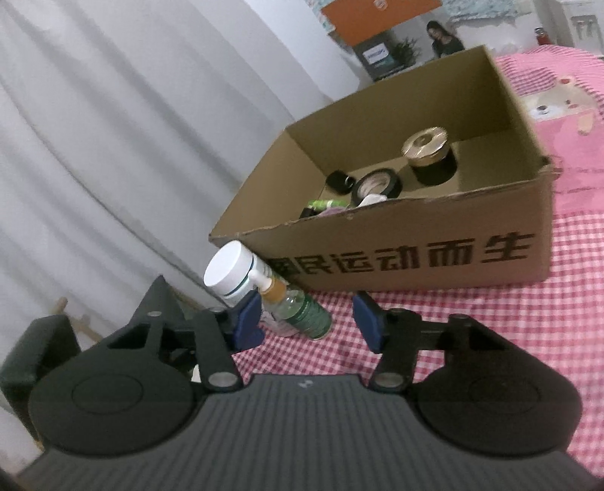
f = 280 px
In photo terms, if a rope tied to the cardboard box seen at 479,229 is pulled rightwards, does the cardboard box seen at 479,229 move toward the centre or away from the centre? away from the centre
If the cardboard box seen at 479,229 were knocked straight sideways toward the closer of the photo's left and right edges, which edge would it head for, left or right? right
